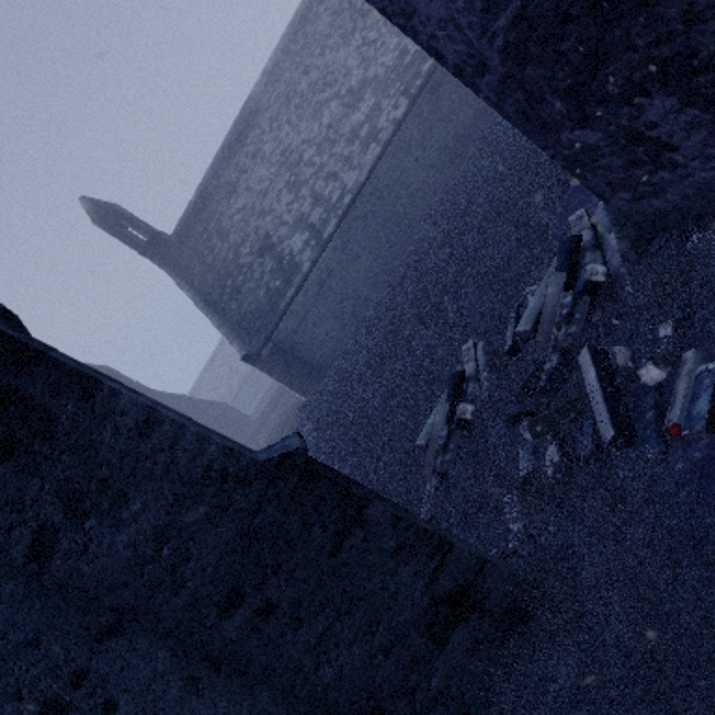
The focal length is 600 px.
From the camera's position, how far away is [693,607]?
245cm

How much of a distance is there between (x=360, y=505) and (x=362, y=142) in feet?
76.0

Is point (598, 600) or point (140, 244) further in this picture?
point (140, 244)

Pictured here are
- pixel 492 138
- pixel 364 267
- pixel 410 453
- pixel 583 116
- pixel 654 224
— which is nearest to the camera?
pixel 583 116

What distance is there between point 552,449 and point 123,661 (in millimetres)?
3258

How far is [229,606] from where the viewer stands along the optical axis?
3.19m

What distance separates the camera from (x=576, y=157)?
545cm

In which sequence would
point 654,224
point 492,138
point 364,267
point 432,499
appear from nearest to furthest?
point 654,224, point 432,499, point 492,138, point 364,267

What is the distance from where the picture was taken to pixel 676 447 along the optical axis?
12.4 feet

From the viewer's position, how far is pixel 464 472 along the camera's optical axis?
604cm

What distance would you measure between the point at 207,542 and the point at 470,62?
4.31 metres

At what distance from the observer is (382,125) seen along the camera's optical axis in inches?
959

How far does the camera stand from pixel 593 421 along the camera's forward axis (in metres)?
4.21

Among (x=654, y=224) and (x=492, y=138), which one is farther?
(x=492, y=138)

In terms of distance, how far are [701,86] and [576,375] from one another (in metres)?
2.22

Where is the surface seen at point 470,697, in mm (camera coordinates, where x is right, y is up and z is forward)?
(709, -2142, 3424)

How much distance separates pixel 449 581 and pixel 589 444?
5.24 ft

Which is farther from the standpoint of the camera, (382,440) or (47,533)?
(382,440)

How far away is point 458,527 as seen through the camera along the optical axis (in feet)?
17.7

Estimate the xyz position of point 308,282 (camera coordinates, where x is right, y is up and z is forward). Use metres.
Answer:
(-1.89, 2.81, 24.90)

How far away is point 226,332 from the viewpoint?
26107mm

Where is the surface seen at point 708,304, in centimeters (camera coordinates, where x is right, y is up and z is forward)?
(263, 37, 441)

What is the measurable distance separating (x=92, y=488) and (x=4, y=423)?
51cm
